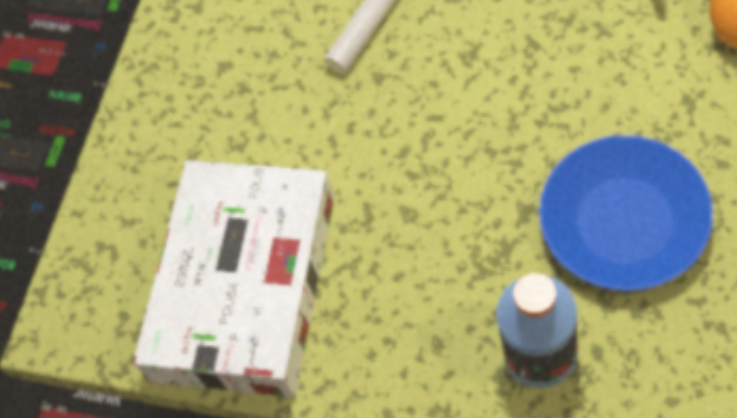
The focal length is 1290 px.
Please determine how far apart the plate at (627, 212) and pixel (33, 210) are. approx 146.3 cm
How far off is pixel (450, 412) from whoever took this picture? 106.6 cm.
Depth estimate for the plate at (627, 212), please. I'd estimate 111.6 cm.
